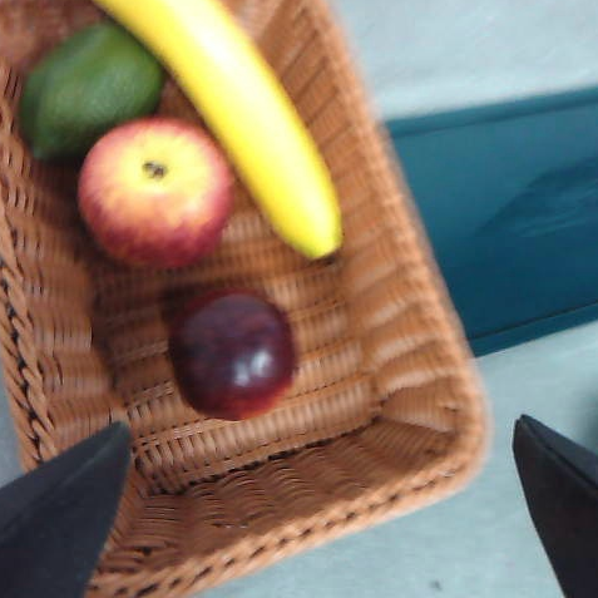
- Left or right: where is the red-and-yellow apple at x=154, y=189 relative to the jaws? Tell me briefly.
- I'm going with left.
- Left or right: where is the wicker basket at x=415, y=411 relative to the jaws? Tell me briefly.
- I'm going with right.
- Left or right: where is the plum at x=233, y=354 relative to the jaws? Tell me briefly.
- I'm going with left.
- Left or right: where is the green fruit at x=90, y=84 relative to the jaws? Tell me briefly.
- I'm going with left.
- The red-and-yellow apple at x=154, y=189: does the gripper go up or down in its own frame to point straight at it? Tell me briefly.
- It's up.
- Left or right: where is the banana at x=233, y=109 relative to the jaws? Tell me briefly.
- I'm going with left.
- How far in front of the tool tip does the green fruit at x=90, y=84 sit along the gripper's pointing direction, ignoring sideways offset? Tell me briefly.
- The green fruit at x=90, y=84: 18.5 centimetres.
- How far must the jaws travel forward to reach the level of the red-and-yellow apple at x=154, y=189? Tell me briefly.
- Roughly 14.3 centimetres.
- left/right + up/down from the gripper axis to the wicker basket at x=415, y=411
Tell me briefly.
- You'd move 4.5 centimetres to the right and 8.4 centimetres down.
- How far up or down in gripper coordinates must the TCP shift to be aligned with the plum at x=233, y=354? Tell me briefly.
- It's 3.7 centimetres down in the gripper's frame.
